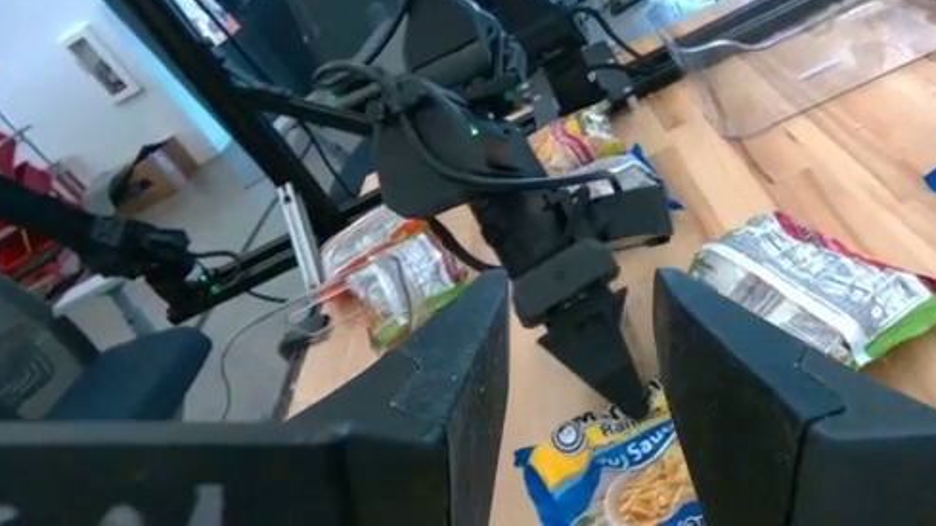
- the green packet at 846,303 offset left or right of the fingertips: 0.17m to the right.
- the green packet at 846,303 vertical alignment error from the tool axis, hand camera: 0.13m down.
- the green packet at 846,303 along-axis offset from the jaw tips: 0.21m.
